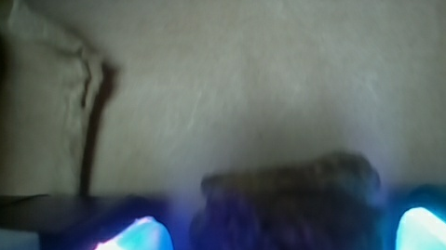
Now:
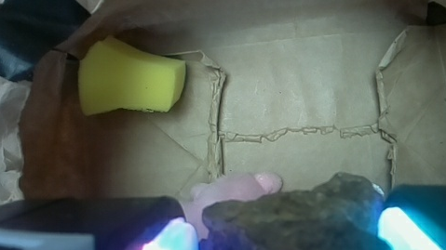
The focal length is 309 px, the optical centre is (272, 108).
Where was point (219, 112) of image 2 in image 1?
[80, 177]
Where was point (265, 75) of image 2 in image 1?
[224, 82]
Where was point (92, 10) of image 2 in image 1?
out of view
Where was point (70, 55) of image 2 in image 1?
out of view
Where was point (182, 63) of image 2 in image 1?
out of view
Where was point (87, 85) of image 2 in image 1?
out of view
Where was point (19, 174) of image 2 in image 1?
out of view
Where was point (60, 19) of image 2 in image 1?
moved
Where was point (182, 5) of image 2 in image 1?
out of view
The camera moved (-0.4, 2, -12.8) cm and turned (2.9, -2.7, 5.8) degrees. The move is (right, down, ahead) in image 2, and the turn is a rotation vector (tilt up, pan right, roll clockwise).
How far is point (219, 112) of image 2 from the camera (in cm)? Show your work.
In image 1: (80, 177)
Lens distortion: too large to triangulate
Depth ~ 19.5 cm
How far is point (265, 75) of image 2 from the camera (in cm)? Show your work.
In image 1: (224, 82)
Lens distortion: small
Corrected for the turn = (224, 82) rotated by (-2.9, 2.7, -5.8) degrees = (237, 102)
Shift in x = 237 - 265 = -28 px
Pixels from centre = 237 - 272 = -35 px
Depth = (focal length * move right - pixels from centre * move ahead) / shift = (309 * (-0.4) - (-35) * (-12.8)) / (-28) = (-123.6 - 448) / (-28) = -571.6 / (-28) = 20.4 cm
